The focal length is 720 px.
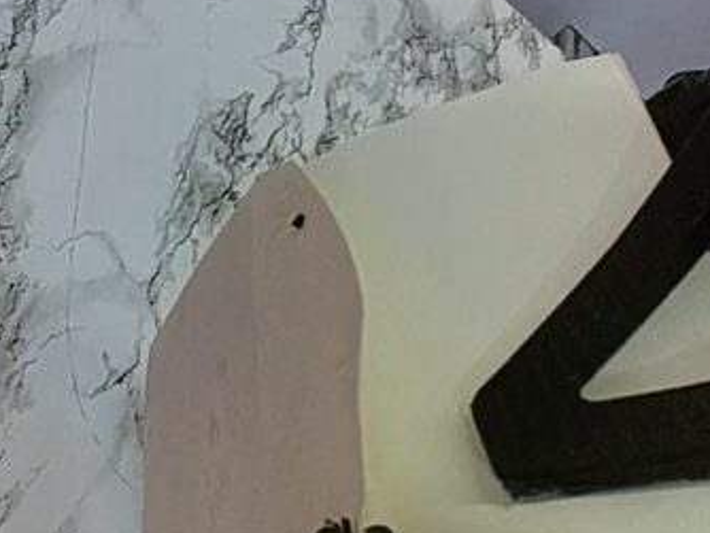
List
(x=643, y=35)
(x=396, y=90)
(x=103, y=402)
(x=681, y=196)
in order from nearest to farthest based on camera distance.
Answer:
(x=681, y=196), (x=103, y=402), (x=396, y=90), (x=643, y=35)

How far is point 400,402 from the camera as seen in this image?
108 millimetres

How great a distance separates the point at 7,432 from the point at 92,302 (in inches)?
2.49

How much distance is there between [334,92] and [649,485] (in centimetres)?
34.5

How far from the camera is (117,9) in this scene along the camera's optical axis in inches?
13.16

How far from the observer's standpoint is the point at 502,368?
102mm

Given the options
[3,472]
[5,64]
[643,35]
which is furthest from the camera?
[643,35]

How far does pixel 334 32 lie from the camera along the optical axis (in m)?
0.429

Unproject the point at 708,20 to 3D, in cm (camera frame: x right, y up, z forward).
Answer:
(35.1, 23.5, 61.9)

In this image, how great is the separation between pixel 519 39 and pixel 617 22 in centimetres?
15.0

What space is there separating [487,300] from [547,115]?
0.135 ft

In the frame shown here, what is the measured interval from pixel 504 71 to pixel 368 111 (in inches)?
6.81

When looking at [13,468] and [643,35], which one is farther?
[643,35]

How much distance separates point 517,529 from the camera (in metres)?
0.095

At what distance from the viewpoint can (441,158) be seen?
13.1 cm

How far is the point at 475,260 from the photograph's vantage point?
118 millimetres

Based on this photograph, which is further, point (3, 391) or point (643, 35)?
point (643, 35)

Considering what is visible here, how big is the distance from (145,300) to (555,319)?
0.707 feet

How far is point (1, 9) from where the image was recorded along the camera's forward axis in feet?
0.956

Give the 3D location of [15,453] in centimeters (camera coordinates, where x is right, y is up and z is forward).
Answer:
(-11.8, -6.8, 22.9)

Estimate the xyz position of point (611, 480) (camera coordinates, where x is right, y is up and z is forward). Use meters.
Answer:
(0.033, -0.029, 0.088)

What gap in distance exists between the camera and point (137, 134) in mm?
313
